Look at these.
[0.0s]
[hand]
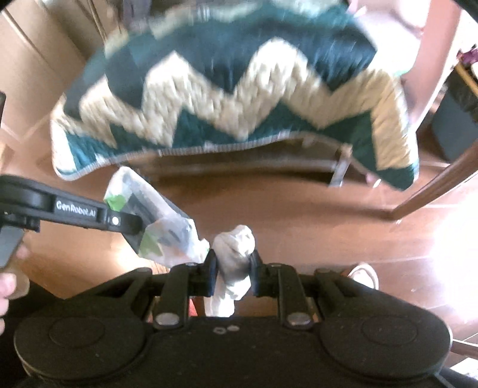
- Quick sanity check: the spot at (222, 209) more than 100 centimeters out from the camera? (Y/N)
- N
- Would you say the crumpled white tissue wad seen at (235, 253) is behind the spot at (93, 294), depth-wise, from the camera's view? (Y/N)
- Y
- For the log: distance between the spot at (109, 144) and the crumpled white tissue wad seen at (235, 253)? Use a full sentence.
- The vector from the spot at (109, 144) to the crumpled white tissue wad seen at (235, 253) has a length of 43.3 centimeters.
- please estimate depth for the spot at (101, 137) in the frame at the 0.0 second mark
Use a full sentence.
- Seen from the camera, the spot at (101, 137) in the frame at the 0.0 second mark lies at a depth of 39.9 centimeters.
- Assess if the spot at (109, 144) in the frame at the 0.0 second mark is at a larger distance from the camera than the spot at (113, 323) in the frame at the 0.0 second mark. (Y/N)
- Y
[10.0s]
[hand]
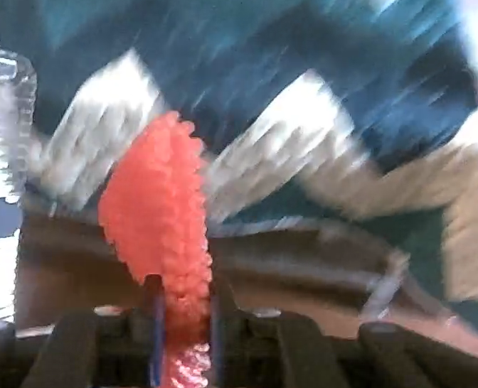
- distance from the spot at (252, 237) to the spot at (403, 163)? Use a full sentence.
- The spot at (252, 237) and the spot at (403, 163) sit about 25.7 centimeters from each other.
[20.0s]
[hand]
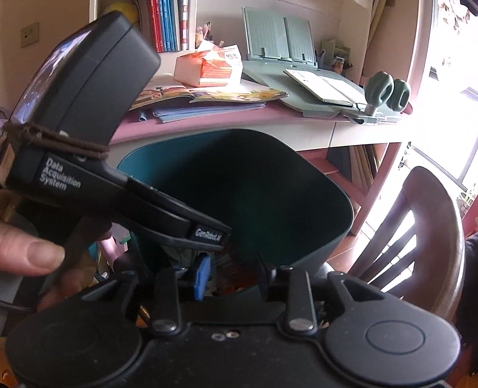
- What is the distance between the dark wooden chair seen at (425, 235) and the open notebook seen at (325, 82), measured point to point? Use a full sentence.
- The dark wooden chair seen at (425, 235) and the open notebook seen at (325, 82) sit about 48.2 centimeters from each other.
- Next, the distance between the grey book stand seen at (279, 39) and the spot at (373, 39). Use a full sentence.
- As the crow flies, the grey book stand seen at (279, 39) to the spot at (373, 39) is 53.4 centimeters.
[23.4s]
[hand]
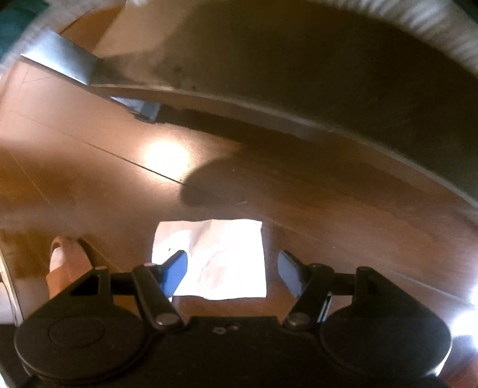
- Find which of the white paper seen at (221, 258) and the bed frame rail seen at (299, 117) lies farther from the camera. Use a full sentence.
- Of the white paper seen at (221, 258) and the bed frame rail seen at (299, 117), the more remote from the camera is the white paper.
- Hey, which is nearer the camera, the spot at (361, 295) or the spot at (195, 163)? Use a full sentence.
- For the spot at (361, 295) versus the spot at (195, 163), closer to the camera is the spot at (361, 295).
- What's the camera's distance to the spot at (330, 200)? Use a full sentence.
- The range from the camera to the spot at (330, 200) is 19.8 centimeters.
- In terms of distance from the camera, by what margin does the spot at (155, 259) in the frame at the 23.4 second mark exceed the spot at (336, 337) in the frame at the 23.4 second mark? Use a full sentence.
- The distance from the camera to the spot at (155, 259) in the frame at the 23.4 second mark minus the distance to the spot at (336, 337) in the frame at the 23.4 second mark comes out to 19.4 centimeters.
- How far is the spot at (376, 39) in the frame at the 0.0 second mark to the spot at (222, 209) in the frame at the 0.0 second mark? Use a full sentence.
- The Euclidean distance from the spot at (376, 39) in the frame at the 0.0 second mark to the spot at (222, 209) in the frame at the 0.0 second mark measures 52.0 centimeters.
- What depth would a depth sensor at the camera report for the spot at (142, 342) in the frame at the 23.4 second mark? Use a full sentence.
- In camera coordinates, the spot at (142, 342) in the frame at the 23.4 second mark has a depth of 4.5 centimeters.
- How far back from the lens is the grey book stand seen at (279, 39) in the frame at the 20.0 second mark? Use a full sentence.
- The grey book stand seen at (279, 39) in the frame at the 20.0 second mark is at a depth of 70.2 centimeters.
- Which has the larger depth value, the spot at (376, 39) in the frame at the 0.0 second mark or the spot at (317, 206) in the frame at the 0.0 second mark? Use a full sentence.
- Comparing how far the spot at (376, 39) in the frame at the 0.0 second mark and the spot at (317, 206) in the frame at the 0.0 second mark are from the camera, the farther is the spot at (317, 206) in the frame at the 0.0 second mark.
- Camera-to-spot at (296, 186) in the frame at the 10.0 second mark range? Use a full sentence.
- Looking through the camera, the spot at (296, 186) in the frame at the 10.0 second mark is about 45.8 centimeters away.
